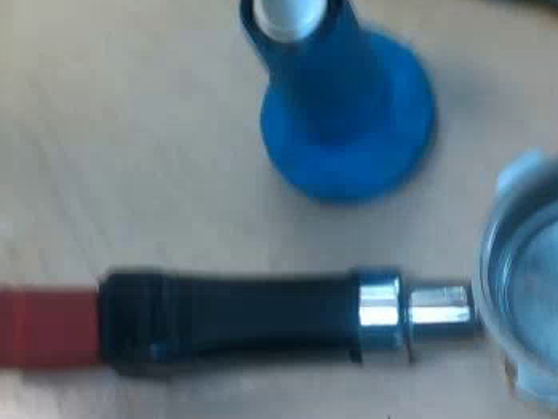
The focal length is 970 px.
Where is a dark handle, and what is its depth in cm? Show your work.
Position in the image: (163, 322)
Edge pixels: (101, 323), (358, 323)
Apparent size = 358 - 101 = 257 px
Physical size ≈ 6.8 cm
Depth = focal length · physical size / apparent size = 970 · 6.8 / 257 = 25.7 cm
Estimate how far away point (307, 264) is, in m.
0.282
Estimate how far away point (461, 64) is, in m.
0.286
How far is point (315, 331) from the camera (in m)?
0.252
